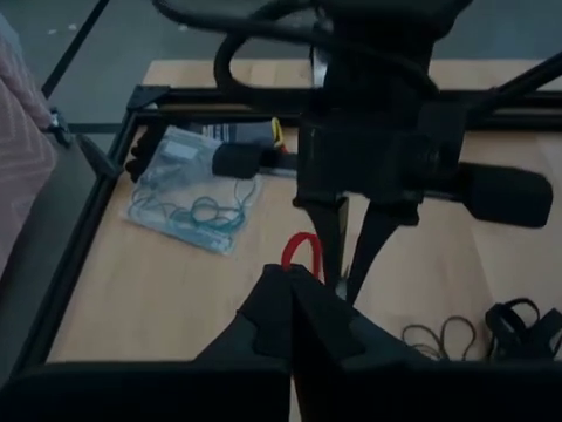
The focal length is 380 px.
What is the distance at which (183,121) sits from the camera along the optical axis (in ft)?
1.90

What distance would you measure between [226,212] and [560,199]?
426 mm

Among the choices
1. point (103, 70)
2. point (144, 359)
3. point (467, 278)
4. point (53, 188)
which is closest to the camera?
point (144, 359)

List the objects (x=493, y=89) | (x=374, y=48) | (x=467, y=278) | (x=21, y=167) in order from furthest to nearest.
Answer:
1. (x=21, y=167)
2. (x=493, y=89)
3. (x=467, y=278)
4. (x=374, y=48)

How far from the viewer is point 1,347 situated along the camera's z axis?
1029 mm

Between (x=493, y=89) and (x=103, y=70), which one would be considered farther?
(x=103, y=70)

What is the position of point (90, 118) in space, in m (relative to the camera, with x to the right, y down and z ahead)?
(-0.903, -0.436, 1.732)

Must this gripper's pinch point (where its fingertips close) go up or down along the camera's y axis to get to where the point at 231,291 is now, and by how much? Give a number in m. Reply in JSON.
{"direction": "down", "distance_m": 0.071}

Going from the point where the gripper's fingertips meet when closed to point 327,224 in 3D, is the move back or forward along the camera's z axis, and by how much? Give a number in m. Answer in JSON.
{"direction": "forward", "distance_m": 0.123}

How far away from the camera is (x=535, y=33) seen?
213.4 centimetres

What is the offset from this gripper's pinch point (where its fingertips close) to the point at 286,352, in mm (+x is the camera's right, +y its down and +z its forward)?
(-2, 3, -49)

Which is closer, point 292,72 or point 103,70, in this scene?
point 292,72

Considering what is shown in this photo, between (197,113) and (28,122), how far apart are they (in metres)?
0.83

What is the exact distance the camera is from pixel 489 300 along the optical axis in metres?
0.42

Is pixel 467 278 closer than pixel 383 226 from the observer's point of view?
No

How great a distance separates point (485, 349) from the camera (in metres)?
0.39

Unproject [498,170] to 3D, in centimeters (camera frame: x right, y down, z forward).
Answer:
(11.0, -2.1, 19.9)

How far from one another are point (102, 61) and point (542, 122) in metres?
2.11

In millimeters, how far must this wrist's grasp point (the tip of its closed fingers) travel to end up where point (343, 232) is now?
138

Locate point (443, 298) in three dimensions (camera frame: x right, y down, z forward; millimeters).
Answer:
(175, 95, 423)

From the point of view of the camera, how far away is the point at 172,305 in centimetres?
41.6

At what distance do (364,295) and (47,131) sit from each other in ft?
4.81

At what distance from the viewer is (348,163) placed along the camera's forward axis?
18.9 cm

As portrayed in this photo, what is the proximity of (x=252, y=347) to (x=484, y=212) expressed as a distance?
173 millimetres

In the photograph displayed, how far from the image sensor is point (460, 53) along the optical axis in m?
2.04

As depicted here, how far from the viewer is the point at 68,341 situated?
0.39 m

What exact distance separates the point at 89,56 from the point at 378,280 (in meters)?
2.22
